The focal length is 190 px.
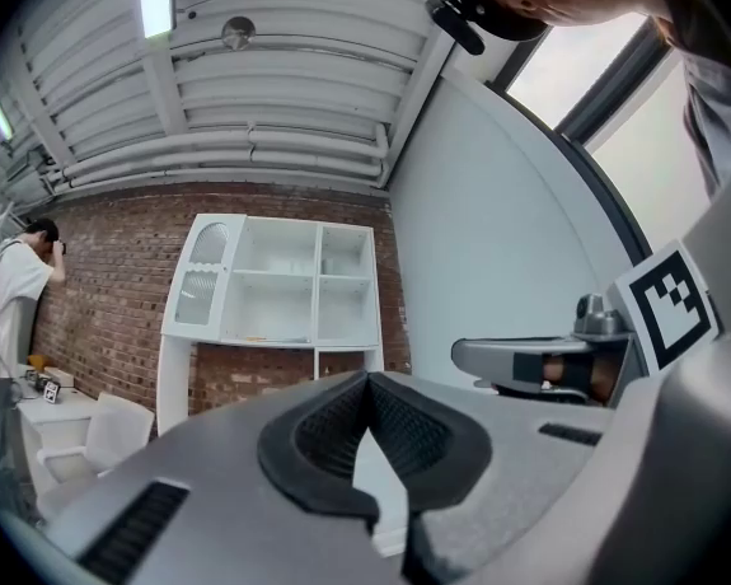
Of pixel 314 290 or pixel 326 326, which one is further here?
pixel 326 326

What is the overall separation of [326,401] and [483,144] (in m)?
1.072

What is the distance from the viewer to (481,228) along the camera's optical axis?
0.726m

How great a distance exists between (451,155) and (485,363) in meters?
1.162

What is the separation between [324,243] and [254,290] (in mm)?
498

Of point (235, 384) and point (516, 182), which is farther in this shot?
point (235, 384)

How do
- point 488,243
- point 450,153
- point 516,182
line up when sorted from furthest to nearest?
point 450,153 → point 488,243 → point 516,182

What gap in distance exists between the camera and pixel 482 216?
0.717 metres

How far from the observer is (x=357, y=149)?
1.120 metres

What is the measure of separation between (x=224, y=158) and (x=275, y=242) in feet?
2.664

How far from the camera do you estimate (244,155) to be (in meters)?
1.047

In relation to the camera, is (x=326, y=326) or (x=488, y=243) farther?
(x=326, y=326)

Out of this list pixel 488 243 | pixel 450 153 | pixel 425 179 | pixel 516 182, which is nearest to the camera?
pixel 516 182

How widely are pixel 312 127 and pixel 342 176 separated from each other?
1.636 feet

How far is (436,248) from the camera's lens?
3.355 feet

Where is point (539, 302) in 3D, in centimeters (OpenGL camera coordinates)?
(56.2, -3.8, -49.5)

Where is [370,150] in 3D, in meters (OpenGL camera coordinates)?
(0.034, 0.986, -1.140)

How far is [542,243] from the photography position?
1.569 feet

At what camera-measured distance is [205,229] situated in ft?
2.620

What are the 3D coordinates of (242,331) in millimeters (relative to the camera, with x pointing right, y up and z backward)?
(-668, -217, -937)

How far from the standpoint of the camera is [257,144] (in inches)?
40.55

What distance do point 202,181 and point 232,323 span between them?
53.94 inches

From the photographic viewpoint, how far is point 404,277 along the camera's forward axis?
4.419 ft
